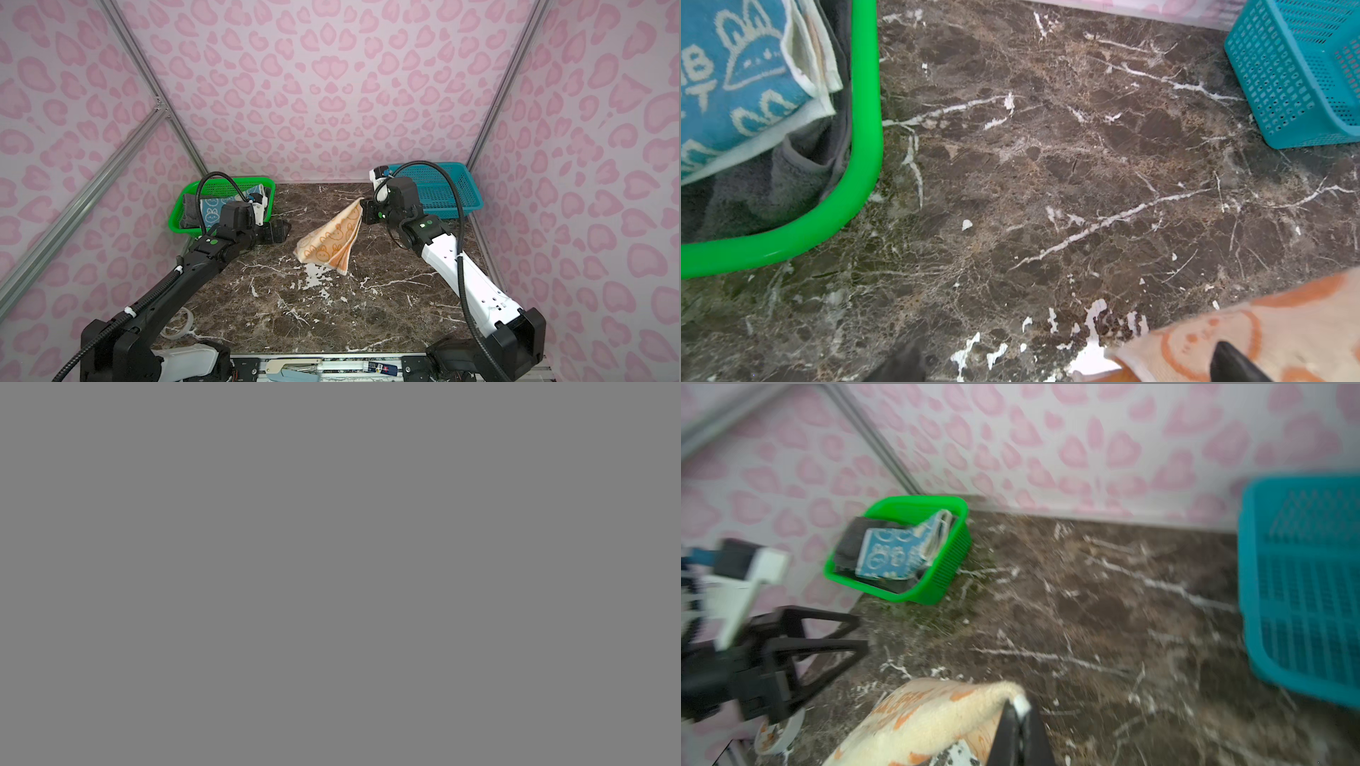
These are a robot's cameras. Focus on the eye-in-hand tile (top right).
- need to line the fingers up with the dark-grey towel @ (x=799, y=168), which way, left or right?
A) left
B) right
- A)
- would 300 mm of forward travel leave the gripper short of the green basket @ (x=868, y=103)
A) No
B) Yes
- A)
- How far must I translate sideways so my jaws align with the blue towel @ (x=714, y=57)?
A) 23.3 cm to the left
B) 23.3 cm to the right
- A)
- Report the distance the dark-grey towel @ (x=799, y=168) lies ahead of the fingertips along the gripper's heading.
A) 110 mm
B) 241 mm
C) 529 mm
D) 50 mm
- A)
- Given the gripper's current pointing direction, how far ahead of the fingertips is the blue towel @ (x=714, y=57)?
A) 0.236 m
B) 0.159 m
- B)
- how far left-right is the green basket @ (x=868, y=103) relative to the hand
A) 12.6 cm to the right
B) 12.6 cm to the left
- B)
